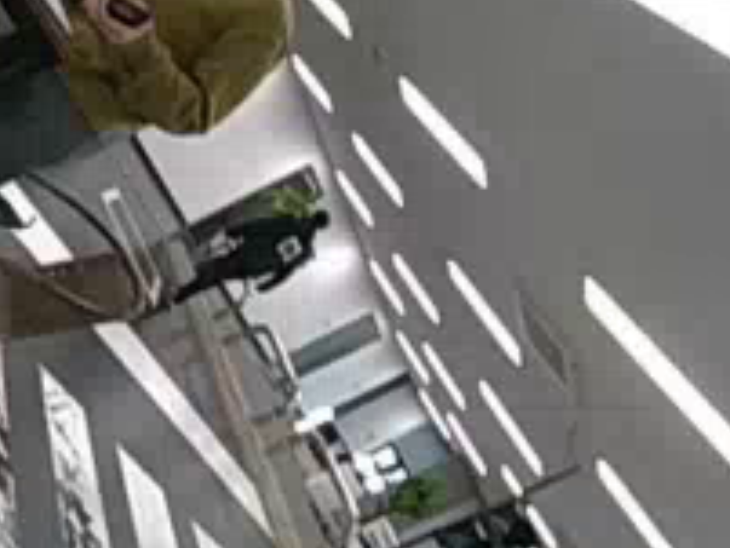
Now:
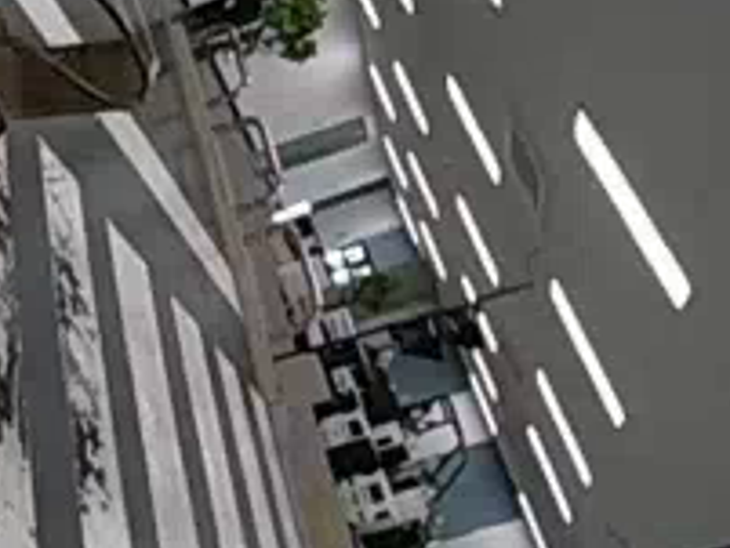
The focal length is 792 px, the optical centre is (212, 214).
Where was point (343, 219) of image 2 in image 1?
[367, 421]
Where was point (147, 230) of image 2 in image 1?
[160, 452]
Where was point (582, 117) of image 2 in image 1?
[591, 284]
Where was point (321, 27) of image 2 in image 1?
[316, 230]
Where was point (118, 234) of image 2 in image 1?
[129, 460]
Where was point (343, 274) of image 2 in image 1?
[376, 480]
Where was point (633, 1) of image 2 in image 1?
[615, 165]
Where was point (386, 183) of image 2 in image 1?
[406, 378]
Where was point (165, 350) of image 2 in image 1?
out of view
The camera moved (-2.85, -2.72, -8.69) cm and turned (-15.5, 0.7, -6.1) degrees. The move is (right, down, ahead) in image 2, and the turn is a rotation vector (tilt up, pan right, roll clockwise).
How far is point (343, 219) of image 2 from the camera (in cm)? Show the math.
Same point in image 1: (367, 421)
Lens distortion: small
With the camera's turn undone = (367, 421) rotated by (15.5, -0.7, 6.1) degrees = (341, 216)
Shift in y = 216 - 219 = -3 px, too small to triangulate
Estimated depth ≈ 937.0 cm
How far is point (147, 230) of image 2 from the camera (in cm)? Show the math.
Same point in image 1: (160, 452)
Lens distortion: small
With the camera's turn undone = (160, 452) rotated by (15.5, -0.7, 6.1) degrees = (140, 224)
Shift in x = 140 - 147 = -7 px, too small to triangulate
Estimated depth ≈ 487.2 cm
